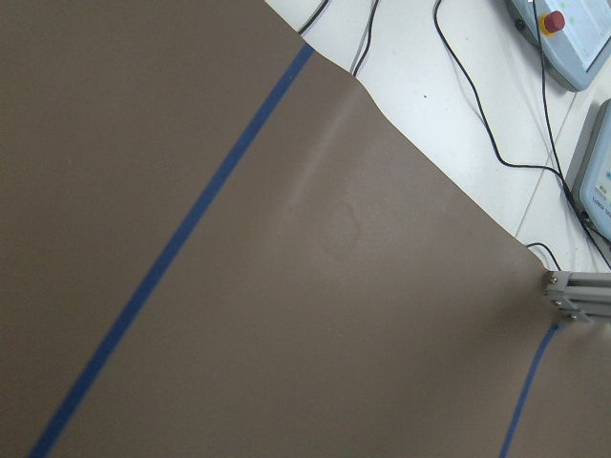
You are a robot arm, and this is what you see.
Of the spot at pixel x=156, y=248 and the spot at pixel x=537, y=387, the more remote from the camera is the spot at pixel x=537, y=387.
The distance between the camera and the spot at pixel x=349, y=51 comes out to 539mm.
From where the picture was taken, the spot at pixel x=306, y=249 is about 381mm away.
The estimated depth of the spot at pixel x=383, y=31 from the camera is 564mm.
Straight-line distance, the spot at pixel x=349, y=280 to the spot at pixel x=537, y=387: 272mm.
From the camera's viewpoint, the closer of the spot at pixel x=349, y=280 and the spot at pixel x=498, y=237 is the spot at pixel x=349, y=280.
